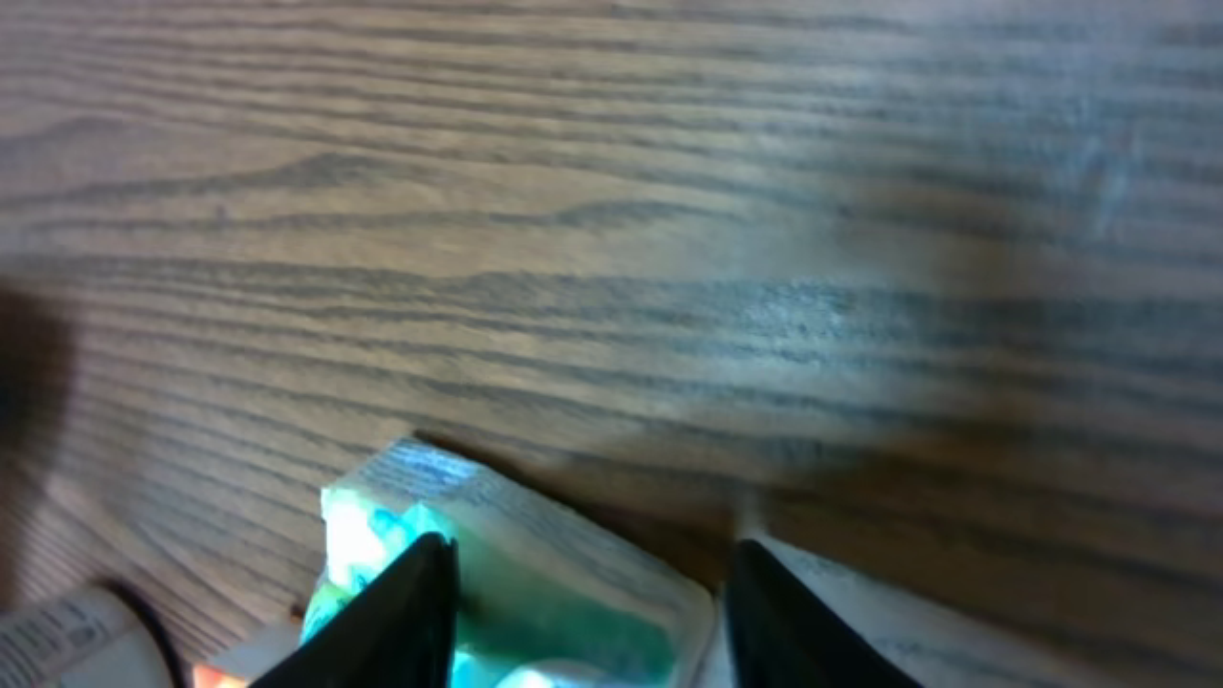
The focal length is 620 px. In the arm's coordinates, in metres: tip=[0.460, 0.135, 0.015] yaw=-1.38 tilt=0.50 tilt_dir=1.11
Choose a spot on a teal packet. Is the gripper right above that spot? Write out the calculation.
Teal packet: at (583, 618)
Spot straight below the gripper: (651, 517)
Offset right in the image ≈ -0.004 m
Offset up in the image ≈ -0.009 m
Image right, in the arm's axes = (cos(yaw), sin(yaw)) = (cos(-1.38), sin(-1.38)) = (0.190, -0.982)
Image up, in the arm's axes = (-sin(yaw), cos(yaw)) = (0.982, 0.190)
Move = offset right × image right + offset up × image up = -0.004 × (0.190, -0.982) + (-0.009) × (0.982, 0.190) = (-0.010, 0.002) m
New position = tip + move = (0.460, 0.135) + (-0.010, 0.002) = (0.450, 0.137) m
Distance to move = √((-0.010)² + 0.002²) = 0.010 m
Lined up (within 0.02 m)? 0.010 < 0.02, so yes
